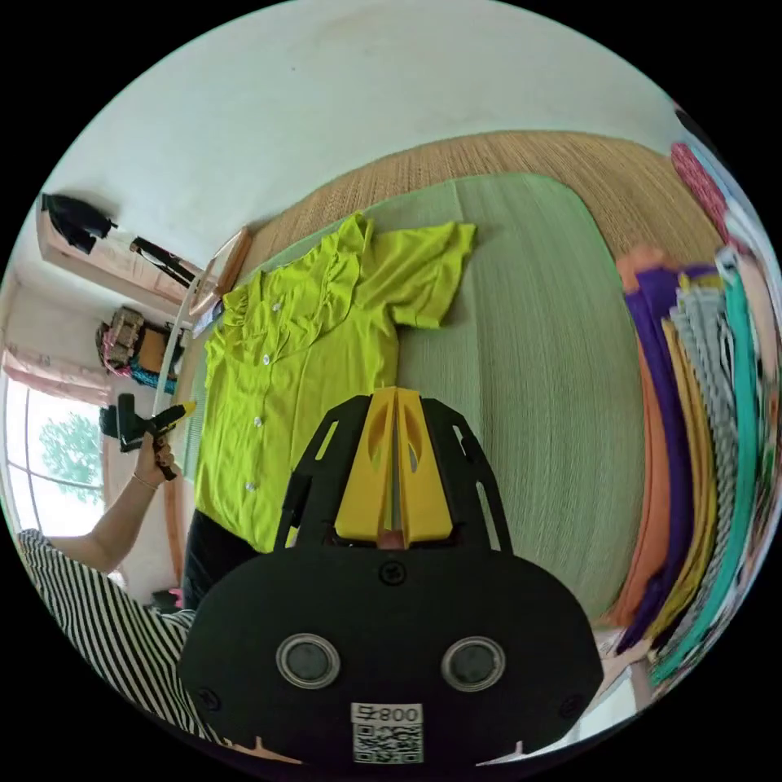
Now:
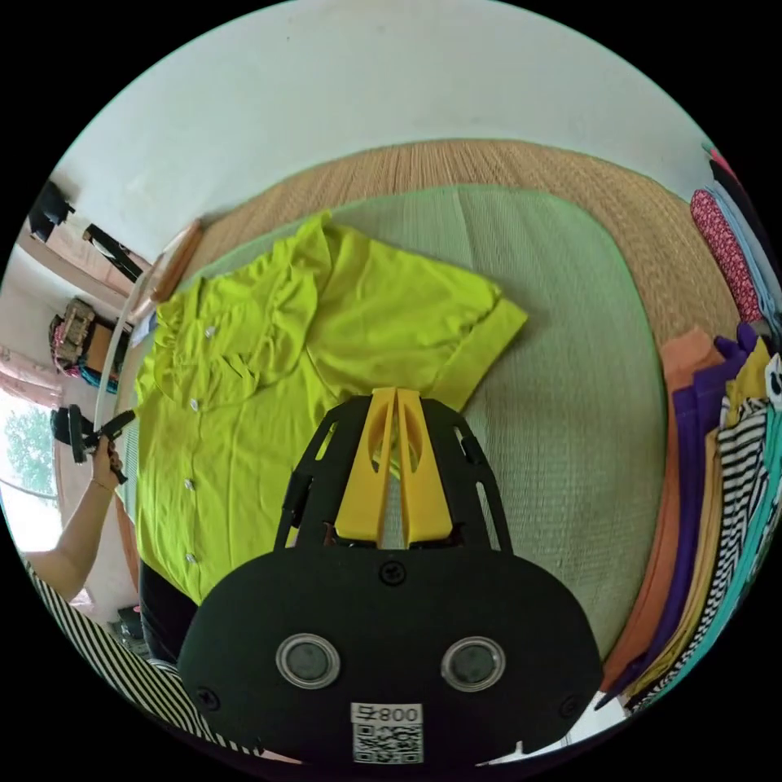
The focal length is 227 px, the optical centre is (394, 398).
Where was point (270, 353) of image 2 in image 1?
[329, 310]
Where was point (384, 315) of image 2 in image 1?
[407, 276]
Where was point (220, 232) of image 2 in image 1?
[269, 235]
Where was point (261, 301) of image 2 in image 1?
[318, 278]
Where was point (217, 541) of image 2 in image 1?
[279, 459]
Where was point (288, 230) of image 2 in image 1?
[331, 228]
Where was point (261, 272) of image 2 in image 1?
[313, 260]
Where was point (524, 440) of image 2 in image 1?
[506, 341]
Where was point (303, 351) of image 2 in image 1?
[352, 305]
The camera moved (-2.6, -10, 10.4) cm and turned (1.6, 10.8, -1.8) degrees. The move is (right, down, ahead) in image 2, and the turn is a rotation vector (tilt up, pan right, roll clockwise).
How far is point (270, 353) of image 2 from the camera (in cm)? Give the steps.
Same point in image 1: (329, 310)
Lens distortion: too large to triangulate
Depth by eye: about 27.9 cm
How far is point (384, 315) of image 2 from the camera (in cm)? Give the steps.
Same point in image 1: (407, 276)
Lens distortion: too large to triangulate
Depth by eye: about 25.4 cm
